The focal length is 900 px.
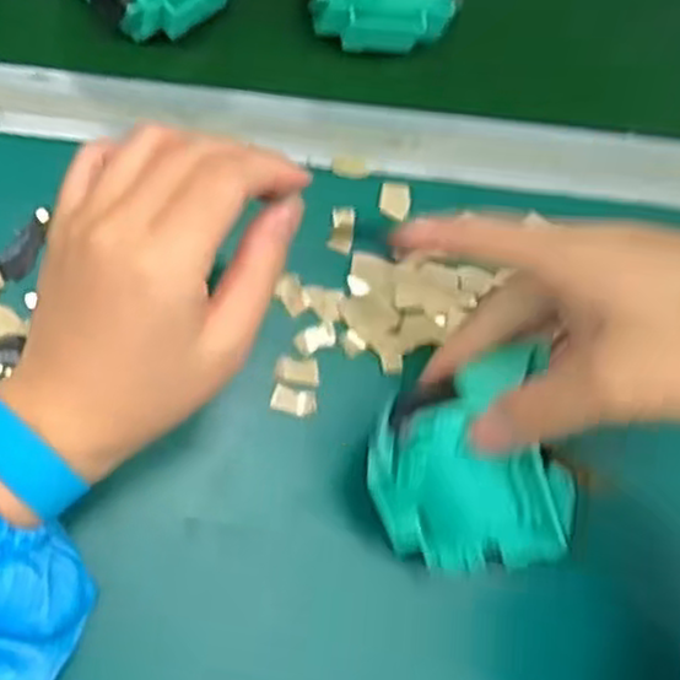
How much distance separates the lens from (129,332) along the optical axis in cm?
29.8

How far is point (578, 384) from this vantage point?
1.045 feet

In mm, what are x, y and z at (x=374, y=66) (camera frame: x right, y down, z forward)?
(16, -144, 483)

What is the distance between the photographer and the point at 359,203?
0.447 meters

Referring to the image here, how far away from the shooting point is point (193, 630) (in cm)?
38.6

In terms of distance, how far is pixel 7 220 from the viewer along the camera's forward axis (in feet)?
1.297

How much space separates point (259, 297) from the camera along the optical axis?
330mm

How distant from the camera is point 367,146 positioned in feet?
1.481

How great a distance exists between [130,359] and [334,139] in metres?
0.192

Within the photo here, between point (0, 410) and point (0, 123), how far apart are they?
0.546 feet

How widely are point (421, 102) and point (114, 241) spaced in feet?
0.807

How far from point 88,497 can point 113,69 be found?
0.227 meters

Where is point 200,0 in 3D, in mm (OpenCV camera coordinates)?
(-67, -162, 423)

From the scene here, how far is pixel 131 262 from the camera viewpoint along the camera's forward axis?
292 mm

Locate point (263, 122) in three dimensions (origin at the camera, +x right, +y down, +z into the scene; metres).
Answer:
(-0.039, -0.107, 0.439)

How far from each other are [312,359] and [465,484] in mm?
91

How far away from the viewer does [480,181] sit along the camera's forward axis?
0.469 meters

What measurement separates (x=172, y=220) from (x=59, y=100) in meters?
0.167
